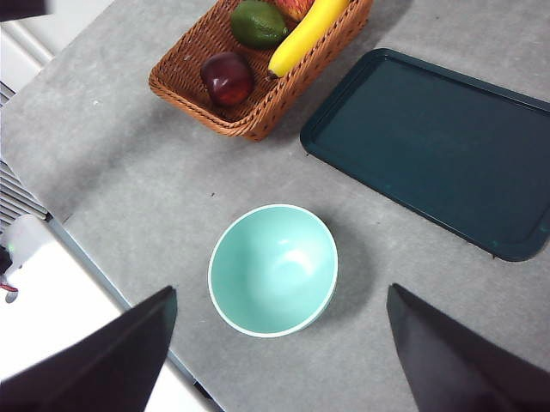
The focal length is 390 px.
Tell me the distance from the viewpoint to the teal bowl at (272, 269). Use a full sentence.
The distance between the lens and the teal bowl at (272, 269) is 388 millimeters.
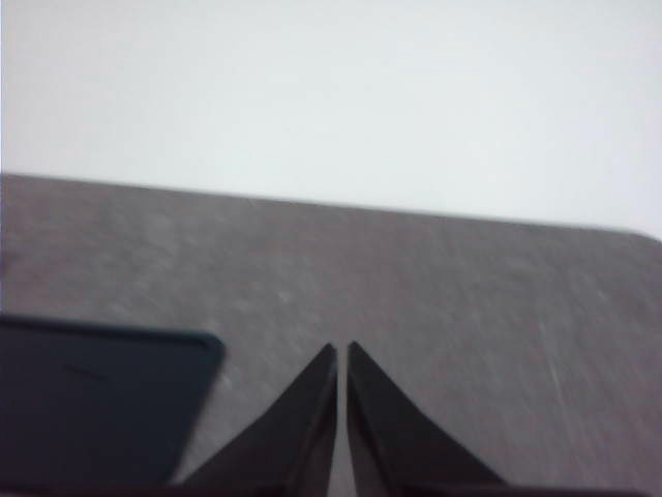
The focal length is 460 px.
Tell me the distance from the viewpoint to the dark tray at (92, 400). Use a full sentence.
The distance between the lens and the dark tray at (92, 400) is 360 millimeters.
